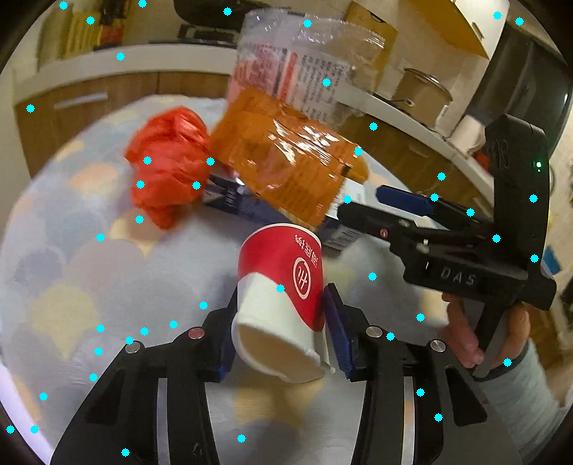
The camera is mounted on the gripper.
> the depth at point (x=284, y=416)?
Looks like 0.096 m.
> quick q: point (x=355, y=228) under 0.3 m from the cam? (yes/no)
yes
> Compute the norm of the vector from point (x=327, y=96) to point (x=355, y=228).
Best guess: 0.102 m.
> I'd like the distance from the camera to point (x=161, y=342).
0.100 m from the camera.
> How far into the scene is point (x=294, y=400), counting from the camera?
It's about 0.104 m away.
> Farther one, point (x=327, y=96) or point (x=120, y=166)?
Point (x=120, y=166) is deeper.
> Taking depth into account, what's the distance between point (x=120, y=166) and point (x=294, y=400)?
Somewhere around 0.244 m.
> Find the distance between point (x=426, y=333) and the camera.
It's roughly 0.169 m from the lens.
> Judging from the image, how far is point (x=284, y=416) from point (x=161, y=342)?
Best guess: 0.082 m.
